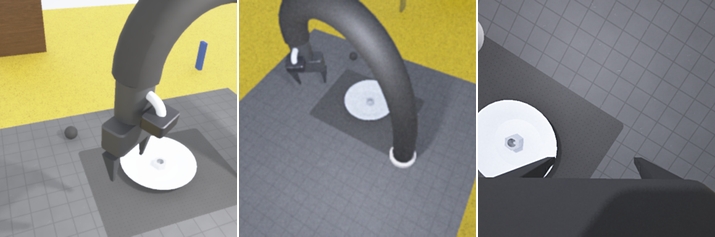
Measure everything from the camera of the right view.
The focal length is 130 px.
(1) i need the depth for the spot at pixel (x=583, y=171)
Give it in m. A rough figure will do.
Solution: 0.33 meters or so.
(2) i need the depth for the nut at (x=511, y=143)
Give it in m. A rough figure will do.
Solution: 0.32 meters or so.
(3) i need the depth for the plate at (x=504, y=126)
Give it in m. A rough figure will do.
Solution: 0.33 meters or so.
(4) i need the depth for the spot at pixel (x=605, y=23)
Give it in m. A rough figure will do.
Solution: 0.29 meters or so.
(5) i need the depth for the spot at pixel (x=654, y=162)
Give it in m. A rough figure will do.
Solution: 0.31 meters or so.
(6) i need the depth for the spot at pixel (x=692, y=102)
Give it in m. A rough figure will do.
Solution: 0.29 meters or so.
